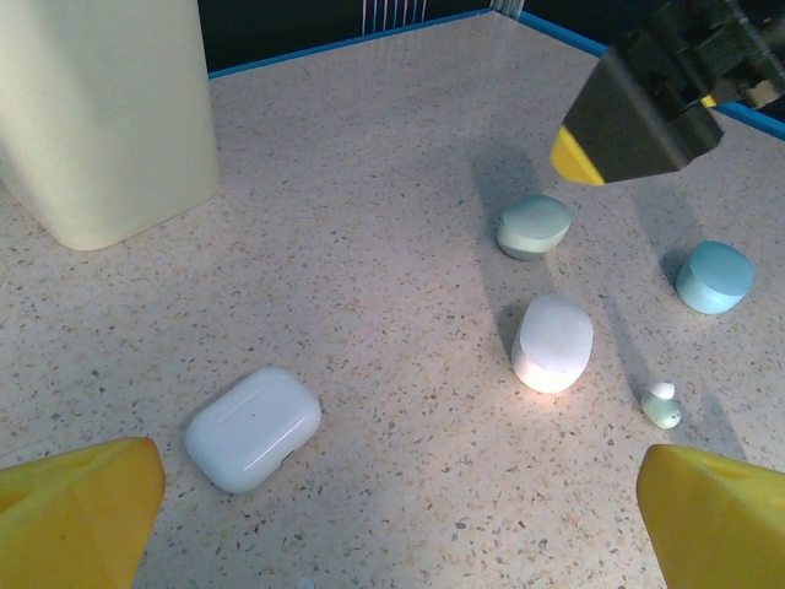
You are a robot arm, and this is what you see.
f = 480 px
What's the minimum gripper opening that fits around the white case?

5.9 cm

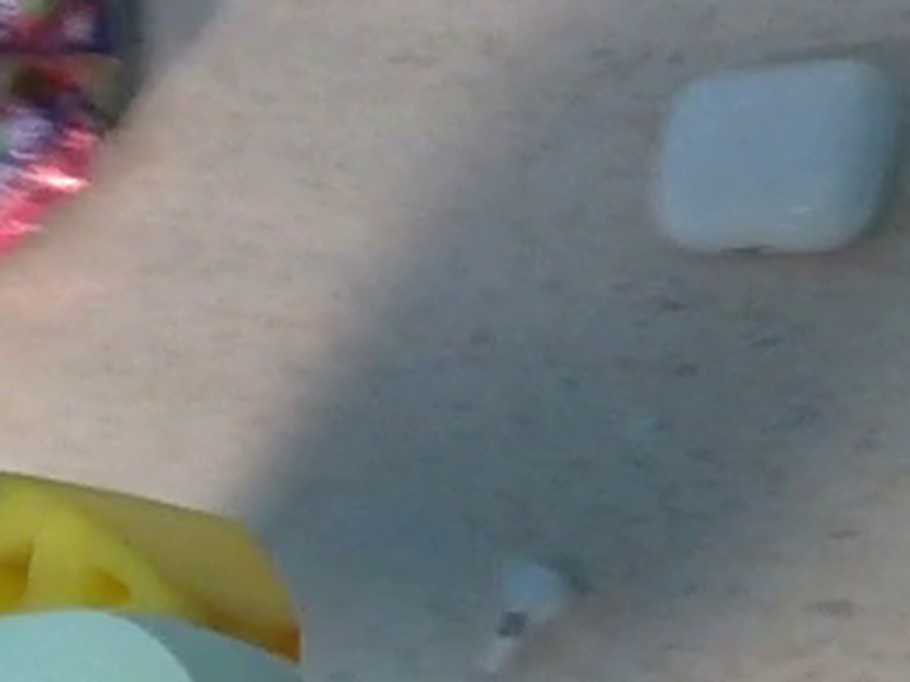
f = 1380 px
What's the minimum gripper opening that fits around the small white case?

5.9 cm

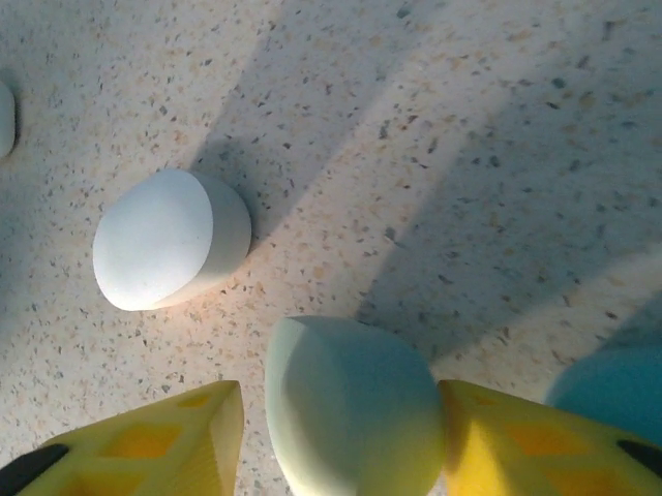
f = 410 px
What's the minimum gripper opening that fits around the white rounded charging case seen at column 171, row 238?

4.2 cm

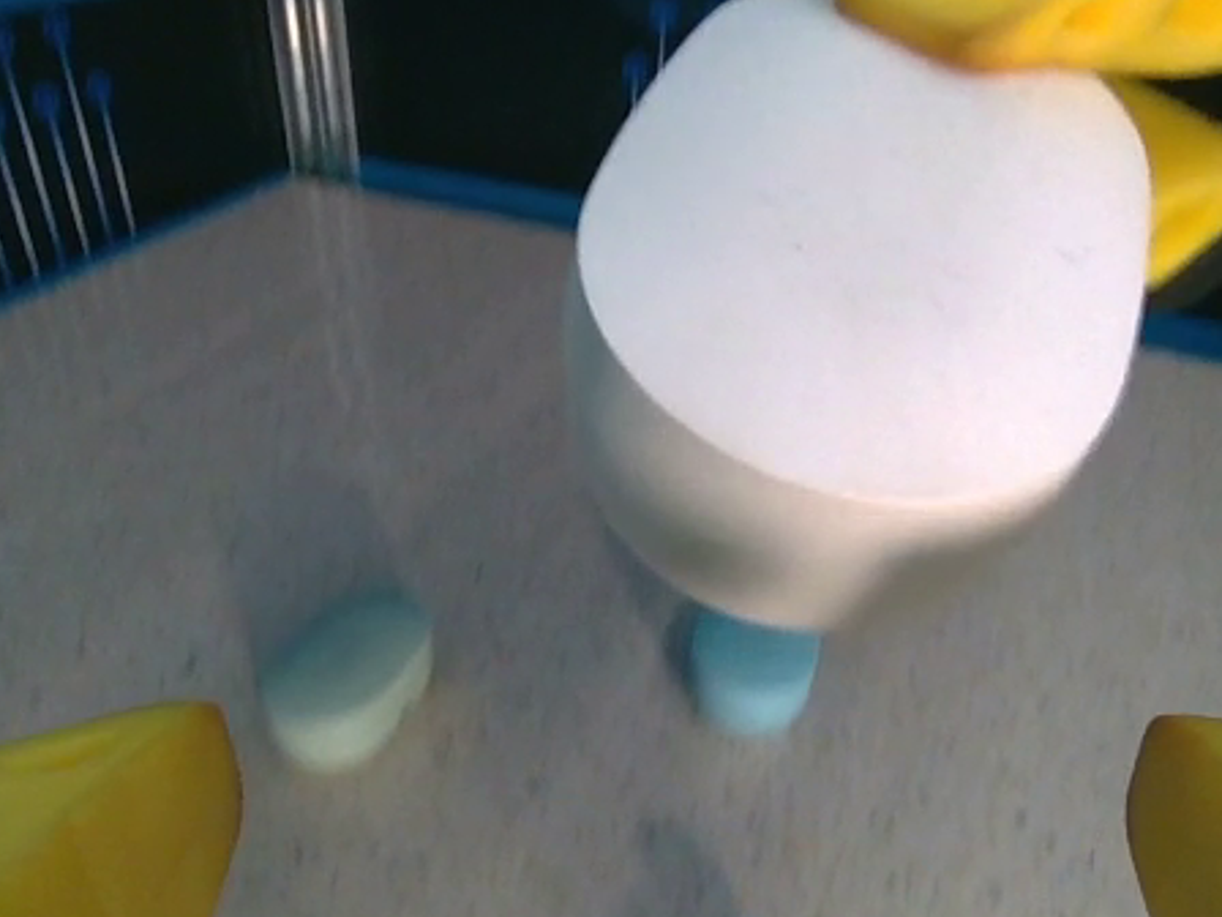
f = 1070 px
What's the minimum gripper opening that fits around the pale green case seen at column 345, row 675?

5.9 cm

